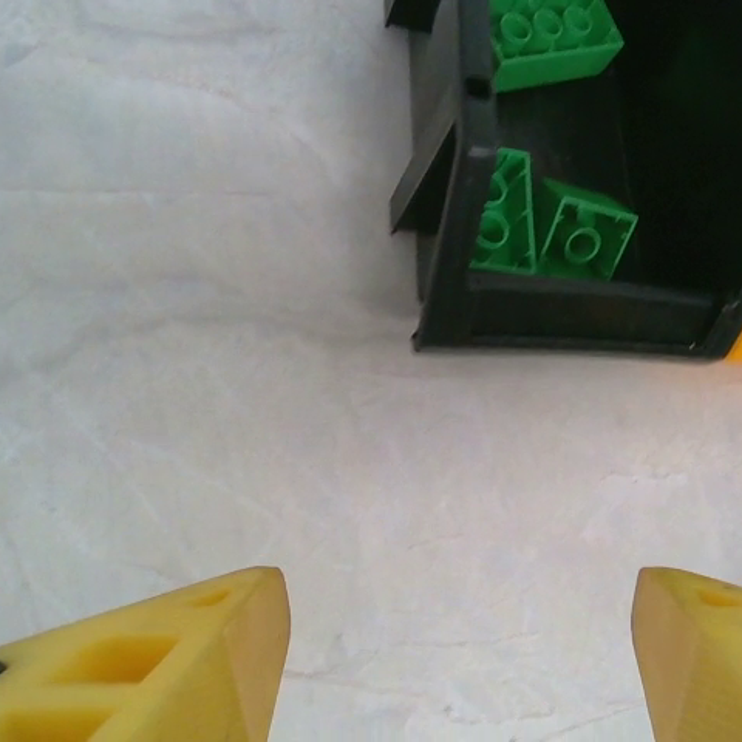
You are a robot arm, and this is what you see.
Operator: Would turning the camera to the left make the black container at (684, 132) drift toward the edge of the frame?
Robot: Yes
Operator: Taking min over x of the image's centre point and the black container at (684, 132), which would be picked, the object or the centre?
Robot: The centre
